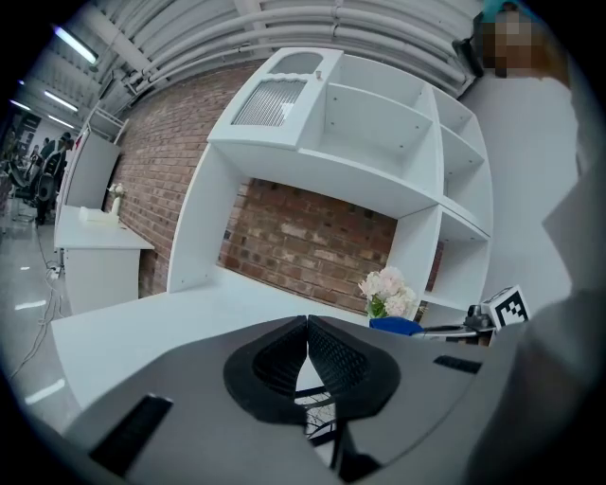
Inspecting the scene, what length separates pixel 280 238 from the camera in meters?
0.635

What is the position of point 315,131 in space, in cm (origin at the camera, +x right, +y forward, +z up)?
(3.7, 42.3, 39.5)

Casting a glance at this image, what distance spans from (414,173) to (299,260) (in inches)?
22.61

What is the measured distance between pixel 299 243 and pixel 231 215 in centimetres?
36.8

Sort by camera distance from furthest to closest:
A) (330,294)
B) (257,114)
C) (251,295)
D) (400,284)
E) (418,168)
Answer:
(330,294)
(251,295)
(418,168)
(257,114)
(400,284)

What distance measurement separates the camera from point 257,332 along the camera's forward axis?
7.8 centimetres

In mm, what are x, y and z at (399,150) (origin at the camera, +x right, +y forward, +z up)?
(417, 502, 419)

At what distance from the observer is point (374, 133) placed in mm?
474

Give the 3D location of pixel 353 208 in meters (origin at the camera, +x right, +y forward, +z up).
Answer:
(0.217, 0.614, 0.159)

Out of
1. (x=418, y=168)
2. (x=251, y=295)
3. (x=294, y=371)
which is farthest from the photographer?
(x=251, y=295)

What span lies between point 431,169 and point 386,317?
0.442 m

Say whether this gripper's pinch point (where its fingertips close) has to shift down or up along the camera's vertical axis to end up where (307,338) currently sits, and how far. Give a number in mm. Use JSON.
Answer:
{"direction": "down", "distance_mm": 22}

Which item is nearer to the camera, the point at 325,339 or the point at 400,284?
the point at 325,339

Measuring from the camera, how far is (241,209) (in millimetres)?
651

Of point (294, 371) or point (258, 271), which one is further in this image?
point (258, 271)

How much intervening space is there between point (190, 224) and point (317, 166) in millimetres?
431

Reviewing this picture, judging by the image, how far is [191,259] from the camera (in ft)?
1.406

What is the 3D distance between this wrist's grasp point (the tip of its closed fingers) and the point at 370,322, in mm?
187

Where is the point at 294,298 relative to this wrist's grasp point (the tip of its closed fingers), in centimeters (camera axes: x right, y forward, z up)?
(-4.8, 43.6, -16.3)

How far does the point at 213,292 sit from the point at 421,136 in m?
1.000

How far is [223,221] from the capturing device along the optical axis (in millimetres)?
552

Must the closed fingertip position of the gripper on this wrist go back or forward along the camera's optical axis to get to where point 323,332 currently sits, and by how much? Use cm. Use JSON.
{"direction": "back", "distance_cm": 2.1}

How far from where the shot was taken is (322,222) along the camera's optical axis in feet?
2.045

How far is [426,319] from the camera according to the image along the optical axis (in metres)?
0.464

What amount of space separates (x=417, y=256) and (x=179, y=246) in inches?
28.08

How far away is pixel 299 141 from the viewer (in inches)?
12.50

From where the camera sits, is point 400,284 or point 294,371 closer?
point 294,371
